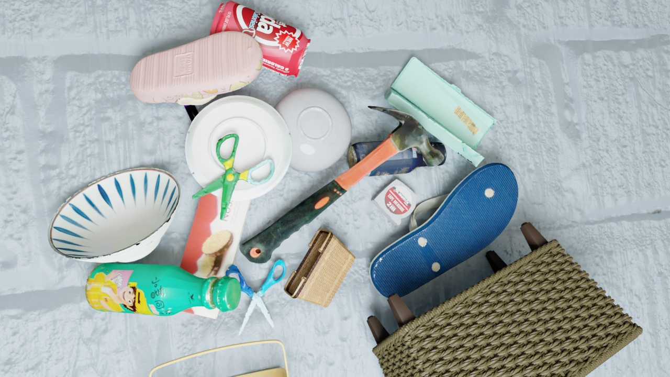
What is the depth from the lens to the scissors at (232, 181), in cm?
68.2
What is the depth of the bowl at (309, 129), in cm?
75.1
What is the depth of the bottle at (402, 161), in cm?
78.2
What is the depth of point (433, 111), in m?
0.756
